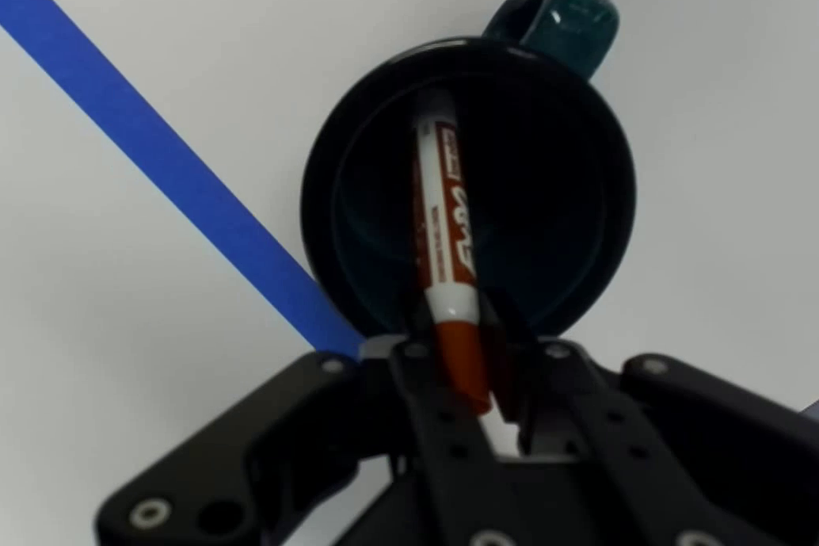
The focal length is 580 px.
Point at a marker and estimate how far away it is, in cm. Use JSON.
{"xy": [442, 205], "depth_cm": 18.0}
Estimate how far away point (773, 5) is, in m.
0.241
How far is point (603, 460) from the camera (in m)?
0.087
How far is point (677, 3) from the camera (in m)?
0.240
